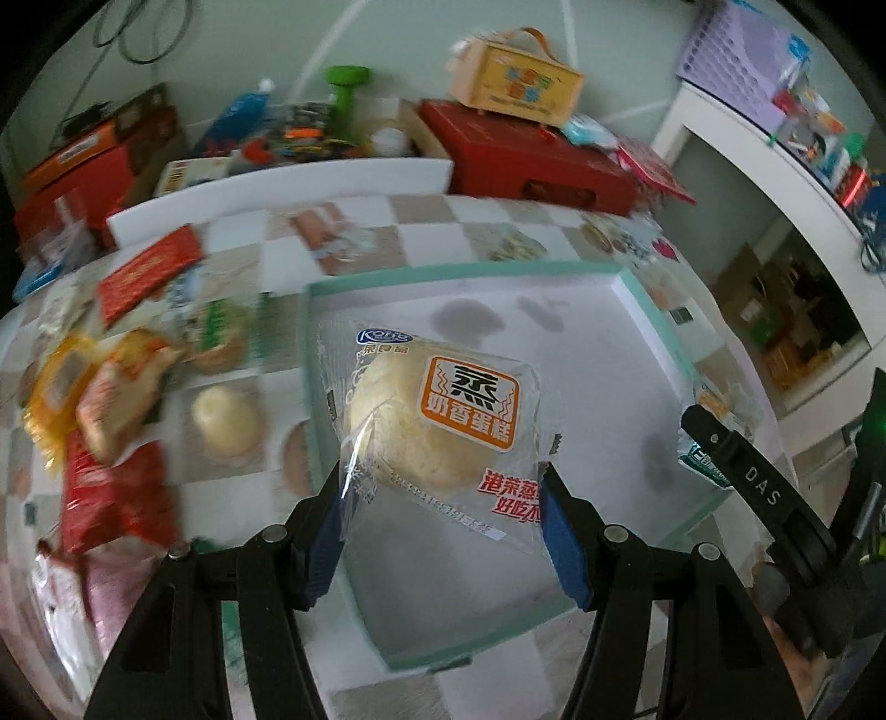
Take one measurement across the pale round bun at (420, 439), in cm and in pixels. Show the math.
Actual size ~ 4.8 cm
Edge pixels: (385, 353), (444, 498)
Apparent size = sqrt((444 - 385)**2 + (498 - 353)**2) = 157 px
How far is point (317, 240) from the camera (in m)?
0.260
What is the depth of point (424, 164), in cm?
31.2
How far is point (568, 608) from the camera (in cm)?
13.8
